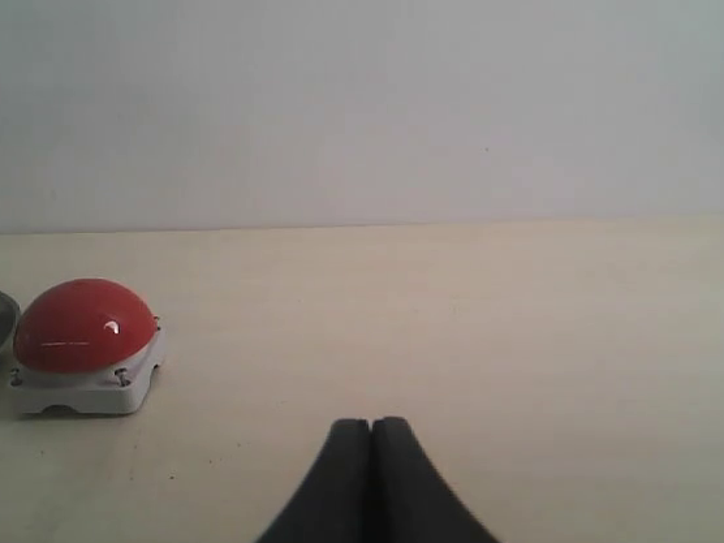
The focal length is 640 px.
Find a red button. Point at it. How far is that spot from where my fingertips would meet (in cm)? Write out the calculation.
Where the fingertips would meet: at (372, 465), depth ≈ 12.0 cm
Red button: at (86, 324), depth ≈ 38.8 cm
Forward = object depth − fingertip depth = 38.8 − 12.0 = 26.8 cm
Right of the fingertips ≈ -16.8 cm
Down from the fingertips ≈ -1.0 cm
Distance = √(forward² + right² + down²) = √(26.8² + (-16.8)² + (-1.0)²) = 31.6 cm
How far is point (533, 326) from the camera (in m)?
0.502
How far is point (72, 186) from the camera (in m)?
0.661
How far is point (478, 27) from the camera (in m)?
0.582
